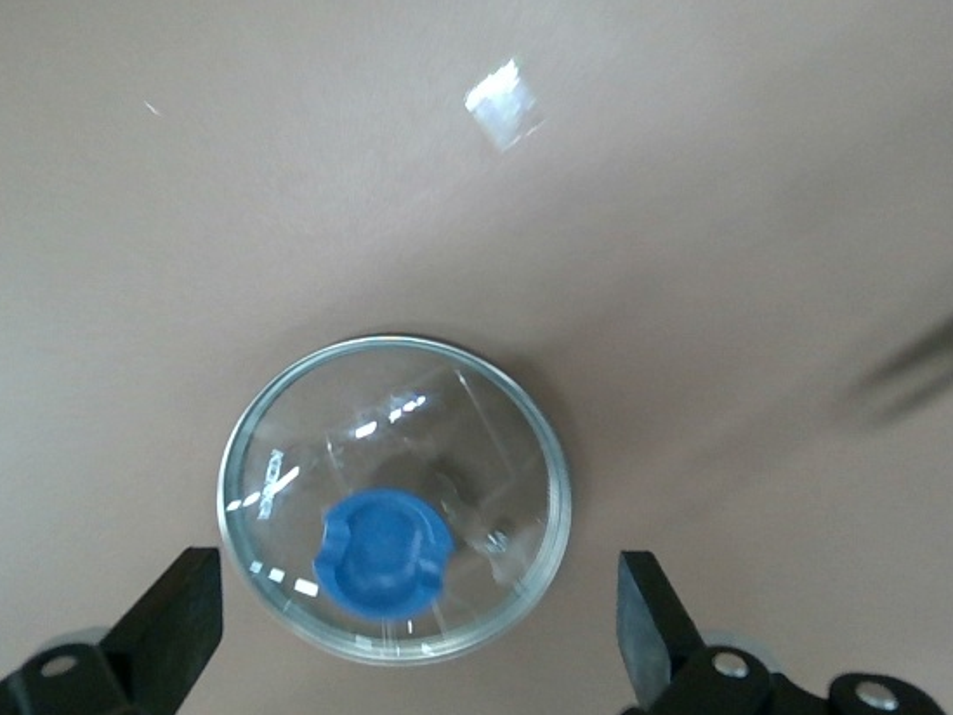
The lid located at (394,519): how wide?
around 17.0 cm
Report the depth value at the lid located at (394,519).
around 27.5 cm
